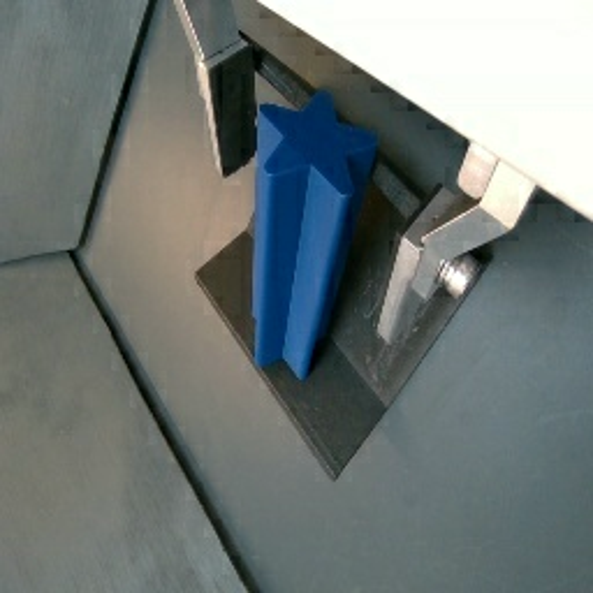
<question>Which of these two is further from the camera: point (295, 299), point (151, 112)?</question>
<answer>Point (151, 112).</answer>
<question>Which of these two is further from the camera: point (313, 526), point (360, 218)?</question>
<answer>Point (313, 526).</answer>
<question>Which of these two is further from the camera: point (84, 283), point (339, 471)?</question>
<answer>Point (84, 283).</answer>
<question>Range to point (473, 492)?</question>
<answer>7.0 inches.</answer>
